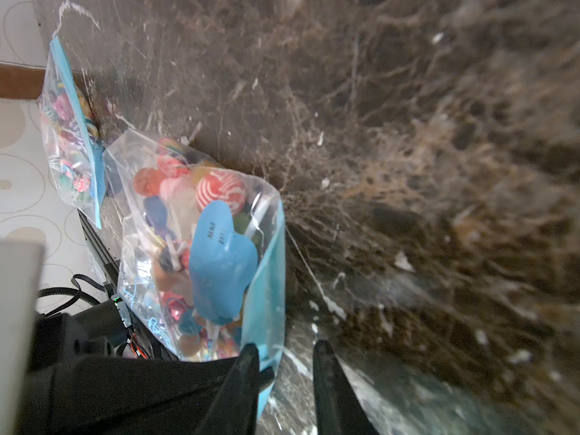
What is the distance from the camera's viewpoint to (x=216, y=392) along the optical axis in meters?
0.099

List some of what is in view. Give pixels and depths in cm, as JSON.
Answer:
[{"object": "jar", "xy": [2, 77], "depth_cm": 29.1}]

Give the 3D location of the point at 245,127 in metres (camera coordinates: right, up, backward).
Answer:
(-0.019, 0.036, -0.104)

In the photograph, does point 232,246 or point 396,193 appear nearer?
point 396,193

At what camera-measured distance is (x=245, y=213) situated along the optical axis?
97mm

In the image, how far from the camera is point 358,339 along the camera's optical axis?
91 millimetres

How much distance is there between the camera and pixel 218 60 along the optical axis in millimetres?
105

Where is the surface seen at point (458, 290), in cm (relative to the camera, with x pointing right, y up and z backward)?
(4.4, -1.8, -6.5)

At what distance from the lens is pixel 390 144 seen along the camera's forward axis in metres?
0.067

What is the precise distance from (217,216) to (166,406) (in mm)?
68

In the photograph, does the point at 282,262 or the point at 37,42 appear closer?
the point at 282,262

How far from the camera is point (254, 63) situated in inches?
3.63

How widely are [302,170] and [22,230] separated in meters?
0.658

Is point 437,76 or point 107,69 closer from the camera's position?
point 437,76

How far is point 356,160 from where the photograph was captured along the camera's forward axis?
7.5 cm

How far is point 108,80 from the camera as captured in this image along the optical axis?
0.204m

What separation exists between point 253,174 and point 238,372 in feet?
0.232

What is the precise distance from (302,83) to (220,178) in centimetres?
4.8
